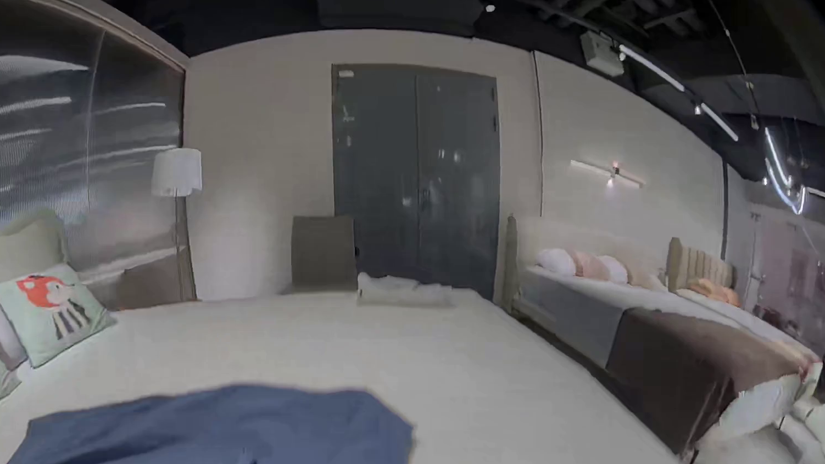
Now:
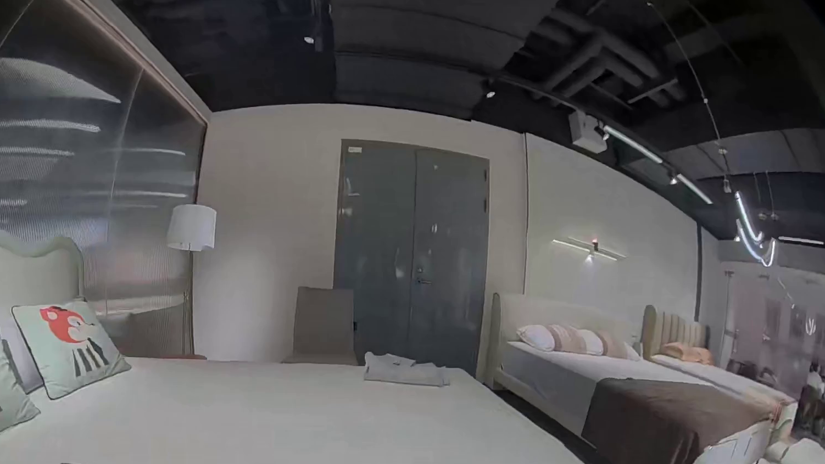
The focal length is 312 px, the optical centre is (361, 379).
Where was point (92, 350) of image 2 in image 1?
[73, 310]
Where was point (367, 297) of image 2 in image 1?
[372, 225]
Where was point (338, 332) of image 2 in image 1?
[339, 260]
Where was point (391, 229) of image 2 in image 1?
[393, 152]
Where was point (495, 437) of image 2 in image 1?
[506, 363]
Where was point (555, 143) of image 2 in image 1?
[567, 62]
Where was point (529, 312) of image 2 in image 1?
[547, 235]
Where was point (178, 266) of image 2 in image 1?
[171, 216]
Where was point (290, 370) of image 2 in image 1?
[282, 302]
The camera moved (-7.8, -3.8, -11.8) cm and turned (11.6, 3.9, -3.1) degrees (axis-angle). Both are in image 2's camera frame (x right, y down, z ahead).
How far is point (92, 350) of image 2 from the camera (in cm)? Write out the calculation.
Match in image 1: (73, 310)
Lens distortion: too large to triangulate
Estimated depth: about 88.8 cm
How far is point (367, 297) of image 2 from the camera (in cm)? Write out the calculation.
Match in image 1: (372, 225)
Lens distortion: too large to triangulate
Estimated depth: about 280.3 cm
